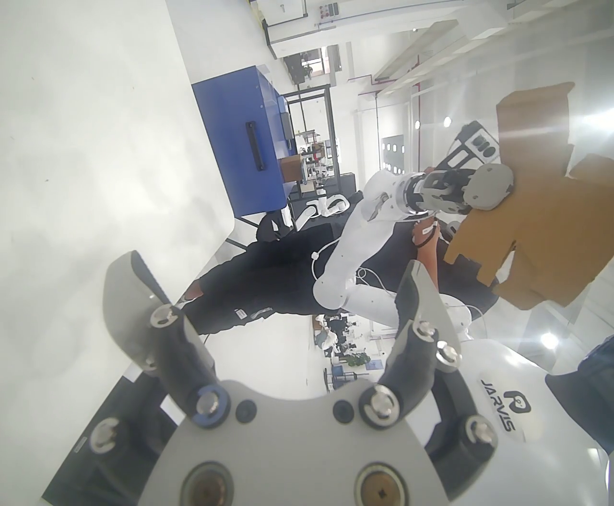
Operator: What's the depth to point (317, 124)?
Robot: 5728 millimeters
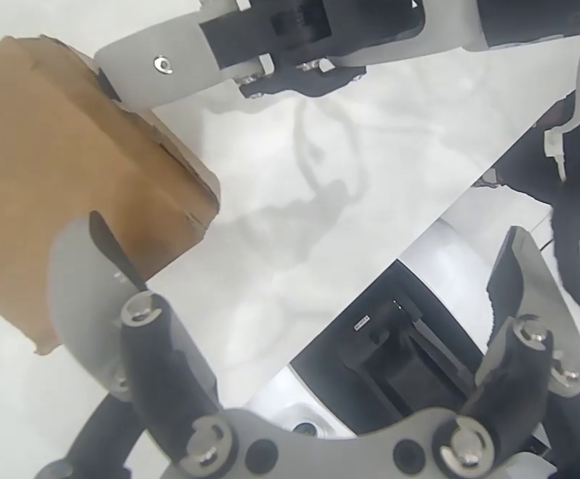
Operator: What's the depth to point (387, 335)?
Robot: 780 millimeters
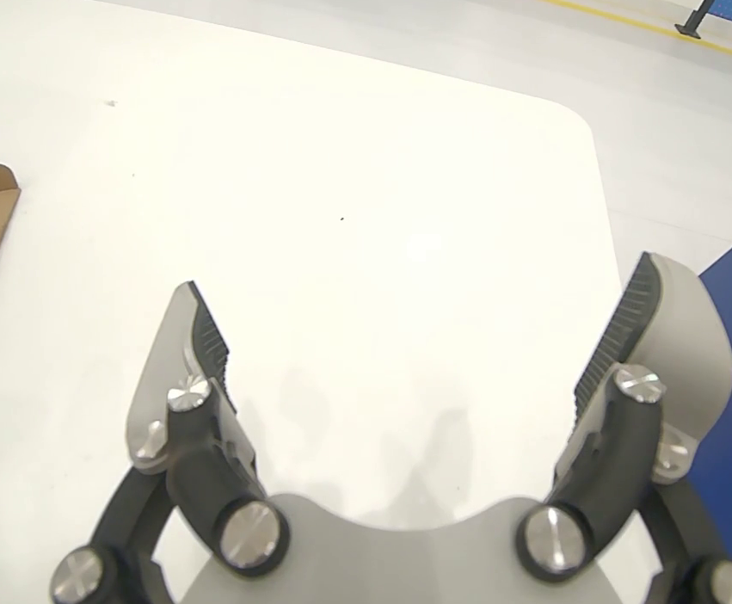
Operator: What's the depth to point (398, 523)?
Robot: 222 millimeters
